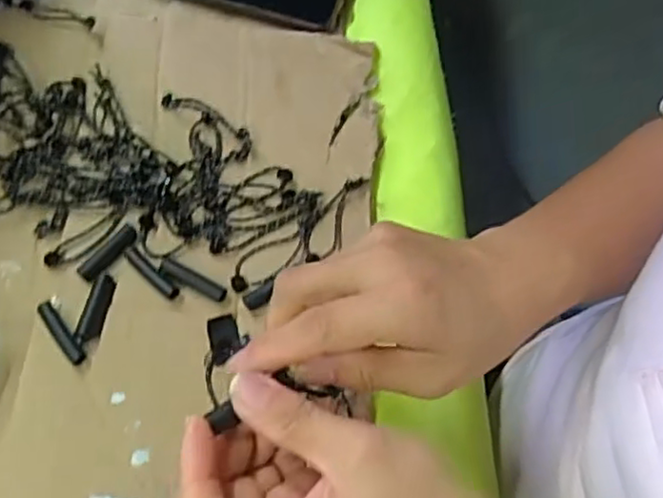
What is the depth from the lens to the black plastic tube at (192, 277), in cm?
36.4
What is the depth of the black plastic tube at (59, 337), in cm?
34.5
